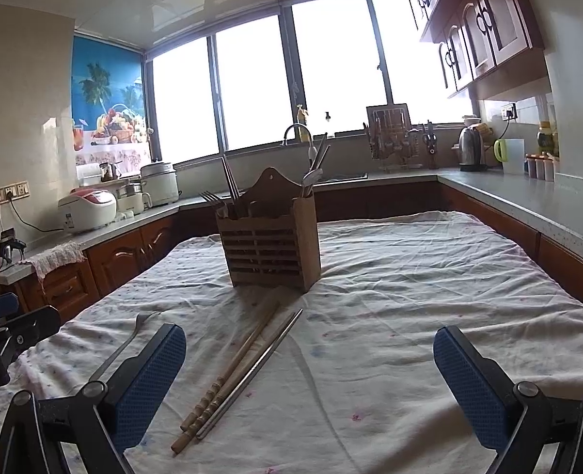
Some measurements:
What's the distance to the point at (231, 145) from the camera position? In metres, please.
2.318 metres

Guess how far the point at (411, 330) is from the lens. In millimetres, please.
292 millimetres

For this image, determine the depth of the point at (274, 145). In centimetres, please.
215.6 centimetres

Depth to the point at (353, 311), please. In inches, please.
14.1 inches

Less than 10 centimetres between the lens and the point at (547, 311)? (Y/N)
N

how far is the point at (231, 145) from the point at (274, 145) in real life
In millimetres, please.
402 millimetres

